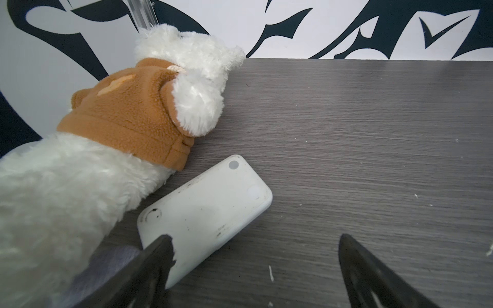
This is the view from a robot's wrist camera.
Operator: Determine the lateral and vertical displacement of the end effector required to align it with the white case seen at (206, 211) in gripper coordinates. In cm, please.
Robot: 3.9 left and 2.5 down
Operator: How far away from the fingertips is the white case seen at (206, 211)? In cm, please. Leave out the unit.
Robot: 6.6
